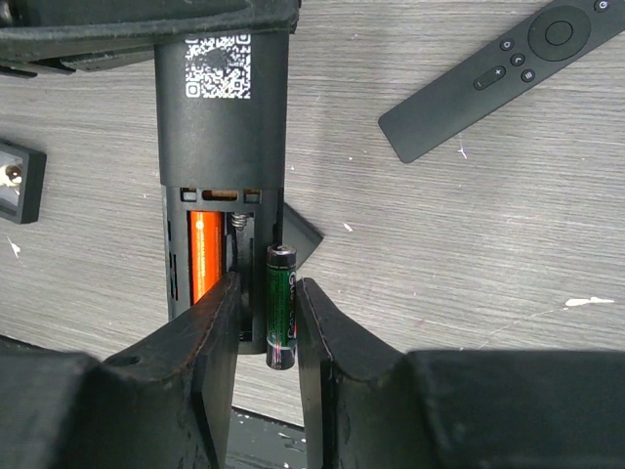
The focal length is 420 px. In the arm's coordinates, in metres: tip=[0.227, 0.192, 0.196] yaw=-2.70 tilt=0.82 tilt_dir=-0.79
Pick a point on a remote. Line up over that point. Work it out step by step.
Remote: pixel (572, 24)
Going straight down, the gripper lands at: (266, 283)
Error right in the image ≈ 0.131 m
Error up in the image ≈ 0.133 m
Image right, in the arm's axes = (cos(yaw), sin(yaw)) = (cos(-2.70), sin(-2.70)) = (-0.904, -0.427)
Image up, in the arm's axes = (-sin(yaw), cos(yaw)) = (0.427, -0.904)
Move = error right × image right + error up × image up = 0.131 × (-0.904, -0.427) + 0.133 × (0.427, -0.904) = (-0.062, -0.176) m
New position = tip + move = (0.227, 0.192) + (-0.062, -0.176) = (0.165, 0.016) m
Length of the move = √((-0.062)² + (-0.176)²) = 0.187 m
Lined up before the move (within 0.02 m)? 0.187 ≥ 0.02, so no
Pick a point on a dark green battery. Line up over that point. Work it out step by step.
Dark green battery: pixel (279, 253)
Going straight down, the gripper lands at: (266, 283)
Error right in the image ≈ 0.008 m
Error up in the image ≈ 0.013 m
Image right, in the arm's axes = (cos(yaw), sin(yaw)) = (cos(-2.70), sin(-2.70)) = (-0.904, -0.427)
Image up, in the arm's axes = (-sin(yaw), cos(yaw)) = (0.427, -0.904)
Move = error right × image right + error up × image up = 0.008 × (-0.904, -0.427) + 0.013 × (0.427, -0.904) = (-0.002, -0.015) m
New position = tip + move = (0.227, 0.192) + (-0.002, -0.015) = (0.225, 0.177) m
Length of the move = √((-0.002)² + (-0.015)²) = 0.015 m
Lined up before the move (within 0.02 m)? 0.015 < 0.02, so yes
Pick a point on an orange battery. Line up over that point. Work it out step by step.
Orange battery: pixel (204, 220)
Going straight down, the gripper lands at: (266, 283)
Error right in the image ≈ -0.013 m
Error up in the image ≈ 0.024 m
Image right, in the arm's axes = (cos(yaw), sin(yaw)) = (cos(-2.70), sin(-2.70)) = (-0.904, -0.427)
Image up, in the arm's axes = (-sin(yaw), cos(yaw)) = (0.427, -0.904)
Move = error right × image right + error up × image up = -0.013 × (-0.904, -0.427) + 0.024 × (0.427, -0.904) = (0.022, -0.016) m
New position = tip + move = (0.227, 0.192) + (0.022, -0.016) = (0.249, 0.176) m
Length of the move = √(0.022² + (-0.016)²) = 0.027 m
Lined up before the move (within 0.02 m)? 0.027 ≥ 0.02, so no
